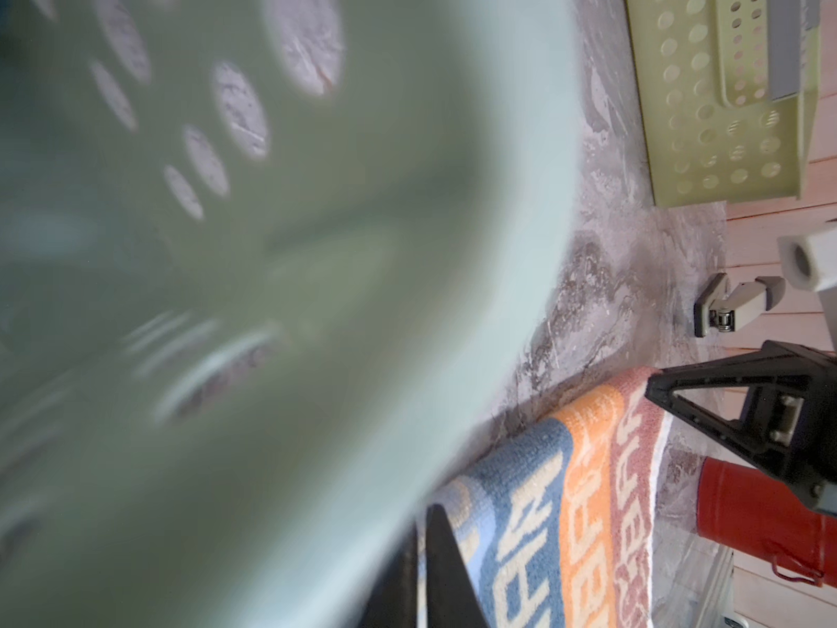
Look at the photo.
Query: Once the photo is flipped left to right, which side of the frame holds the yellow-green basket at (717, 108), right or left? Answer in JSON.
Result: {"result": "left"}
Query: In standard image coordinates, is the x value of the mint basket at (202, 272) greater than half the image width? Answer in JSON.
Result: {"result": "no"}
